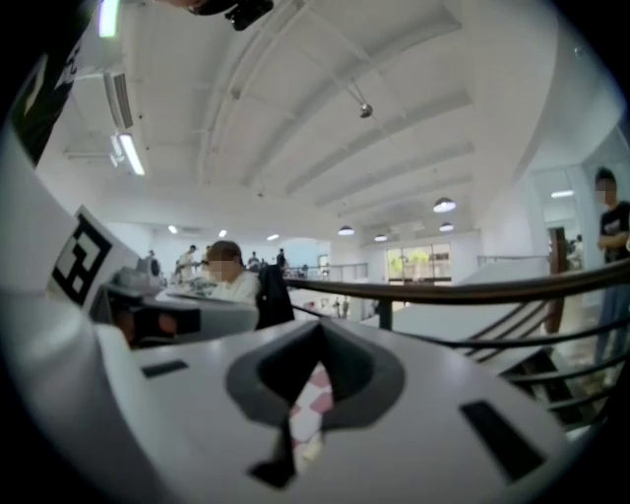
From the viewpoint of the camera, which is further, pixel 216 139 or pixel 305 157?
pixel 305 157

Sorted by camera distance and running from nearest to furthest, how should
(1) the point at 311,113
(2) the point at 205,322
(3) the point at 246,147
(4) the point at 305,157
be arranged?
(2) the point at 205,322
(1) the point at 311,113
(3) the point at 246,147
(4) the point at 305,157

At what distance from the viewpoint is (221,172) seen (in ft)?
10.44

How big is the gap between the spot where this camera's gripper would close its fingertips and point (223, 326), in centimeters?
7.3

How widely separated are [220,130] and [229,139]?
0.48 meters

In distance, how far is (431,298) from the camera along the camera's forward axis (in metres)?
0.47

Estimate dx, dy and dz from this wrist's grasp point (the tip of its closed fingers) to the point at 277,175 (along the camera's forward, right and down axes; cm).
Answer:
(369.0, -114.7, -210.6)

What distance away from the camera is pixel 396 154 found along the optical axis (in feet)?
9.45

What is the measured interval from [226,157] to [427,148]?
4.51 metres

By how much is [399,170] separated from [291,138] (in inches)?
111.12

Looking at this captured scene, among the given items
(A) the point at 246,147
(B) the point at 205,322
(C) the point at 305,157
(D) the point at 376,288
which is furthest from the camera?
(C) the point at 305,157

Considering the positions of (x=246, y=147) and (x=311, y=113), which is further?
(x=246, y=147)

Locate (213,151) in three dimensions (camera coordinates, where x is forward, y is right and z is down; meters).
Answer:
(2.219, -2.060, -1.923)

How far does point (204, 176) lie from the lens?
9.510 ft

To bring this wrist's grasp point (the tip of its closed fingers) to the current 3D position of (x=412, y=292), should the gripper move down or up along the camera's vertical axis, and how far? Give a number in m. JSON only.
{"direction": "down", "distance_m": 0.118}

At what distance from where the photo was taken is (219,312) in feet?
0.34

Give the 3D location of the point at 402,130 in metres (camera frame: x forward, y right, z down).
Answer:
(2.129, 1.575, -2.248)

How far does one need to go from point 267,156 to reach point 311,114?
4.812 feet

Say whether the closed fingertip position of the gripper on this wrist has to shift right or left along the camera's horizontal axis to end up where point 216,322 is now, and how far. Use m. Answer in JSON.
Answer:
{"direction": "left", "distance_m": 0.077}

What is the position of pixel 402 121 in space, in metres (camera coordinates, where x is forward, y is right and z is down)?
(2.047, 1.570, -2.408)

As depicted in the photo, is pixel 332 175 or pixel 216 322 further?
pixel 332 175

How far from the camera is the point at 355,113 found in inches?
80.96

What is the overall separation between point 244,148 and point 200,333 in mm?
3664

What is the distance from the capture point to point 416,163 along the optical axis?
9.891 ft

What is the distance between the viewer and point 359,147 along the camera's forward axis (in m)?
2.82

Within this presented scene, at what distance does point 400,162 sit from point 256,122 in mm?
3350

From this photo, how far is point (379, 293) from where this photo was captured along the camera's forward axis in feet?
2.01
